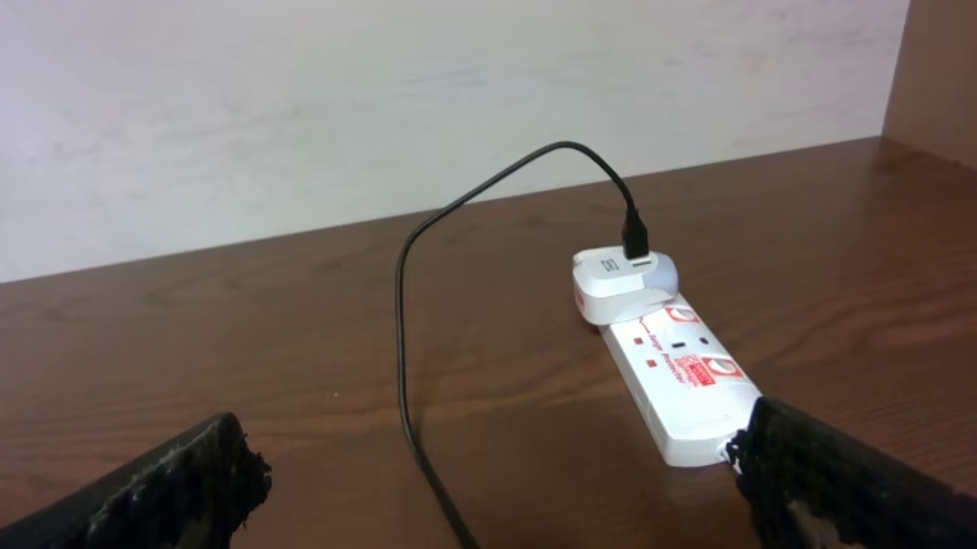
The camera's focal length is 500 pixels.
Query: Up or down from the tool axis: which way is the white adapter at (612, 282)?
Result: Down.
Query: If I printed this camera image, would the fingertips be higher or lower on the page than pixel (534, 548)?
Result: Higher.
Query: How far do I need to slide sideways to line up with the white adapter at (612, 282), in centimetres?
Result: Right 8.5 cm.
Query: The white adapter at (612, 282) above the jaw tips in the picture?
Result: Yes.
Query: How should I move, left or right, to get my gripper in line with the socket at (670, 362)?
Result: Right.
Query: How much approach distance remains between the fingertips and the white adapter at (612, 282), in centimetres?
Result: 22.7 cm.
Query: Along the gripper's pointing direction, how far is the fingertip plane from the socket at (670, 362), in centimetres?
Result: 17.8 cm.
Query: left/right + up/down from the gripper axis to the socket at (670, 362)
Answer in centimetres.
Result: Right 11.2 cm, then down 10.2 cm.
